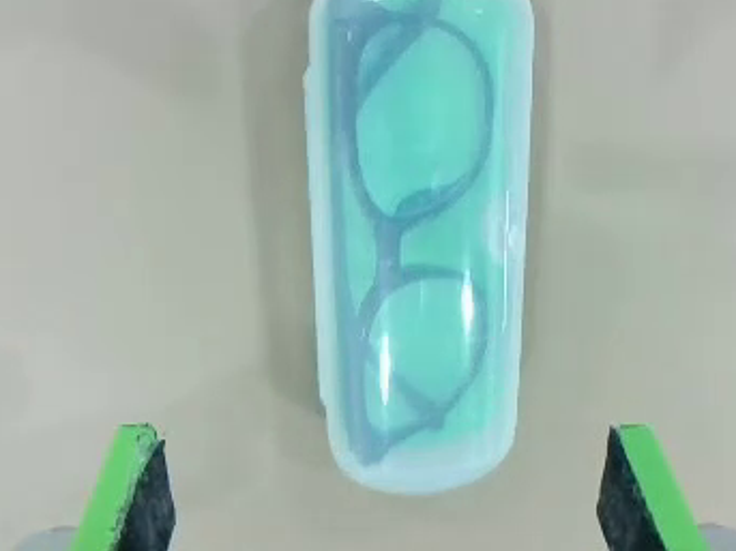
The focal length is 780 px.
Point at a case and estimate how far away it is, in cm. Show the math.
Position in the image: (415, 277)
Endpoints: (310, 225), (526, 225)
Size in the image = 526 - 310 = 216 px
Actual size ~ 6.6 cm
Depth = focal length * actual size / size in the image = 780 * 6.6 / 216 = 23.8 cm
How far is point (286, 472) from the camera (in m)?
0.267
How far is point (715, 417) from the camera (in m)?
0.289
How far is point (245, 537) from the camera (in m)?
0.275
